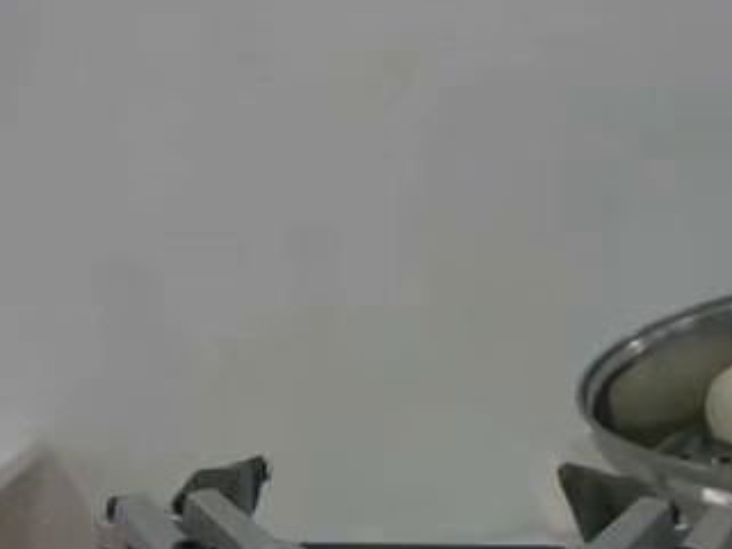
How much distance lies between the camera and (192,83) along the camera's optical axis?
676mm

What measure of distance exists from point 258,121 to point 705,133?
388 mm

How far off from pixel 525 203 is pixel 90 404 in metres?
0.45

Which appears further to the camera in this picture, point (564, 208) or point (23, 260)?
point (23, 260)

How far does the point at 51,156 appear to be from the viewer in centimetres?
69.9

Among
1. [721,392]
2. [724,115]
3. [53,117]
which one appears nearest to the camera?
[721,392]

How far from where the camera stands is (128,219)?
69.9 centimetres

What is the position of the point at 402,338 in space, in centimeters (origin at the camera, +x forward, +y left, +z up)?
(68.7, -3.4, -5.9)

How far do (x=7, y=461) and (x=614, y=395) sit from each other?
54.3 centimetres

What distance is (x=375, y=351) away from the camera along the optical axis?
691 millimetres

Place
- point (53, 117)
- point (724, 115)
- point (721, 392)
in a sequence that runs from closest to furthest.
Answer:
point (721, 392), point (724, 115), point (53, 117)

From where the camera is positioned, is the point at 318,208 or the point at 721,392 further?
the point at 318,208

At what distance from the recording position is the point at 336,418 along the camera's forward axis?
70.3 cm

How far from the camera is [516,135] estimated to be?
2.134 ft

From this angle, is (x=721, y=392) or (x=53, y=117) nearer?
(x=721, y=392)

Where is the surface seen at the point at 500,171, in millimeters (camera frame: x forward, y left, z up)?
(656, -118, 89)

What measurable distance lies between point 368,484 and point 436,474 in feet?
0.21

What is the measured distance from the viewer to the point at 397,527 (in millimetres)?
711

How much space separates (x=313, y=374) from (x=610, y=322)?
10.79 inches

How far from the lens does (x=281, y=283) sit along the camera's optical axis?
69.1cm

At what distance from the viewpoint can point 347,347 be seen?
0.69 meters

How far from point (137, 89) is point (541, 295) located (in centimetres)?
40.6

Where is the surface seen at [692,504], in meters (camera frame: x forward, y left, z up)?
(0.286, -0.127, -0.090)
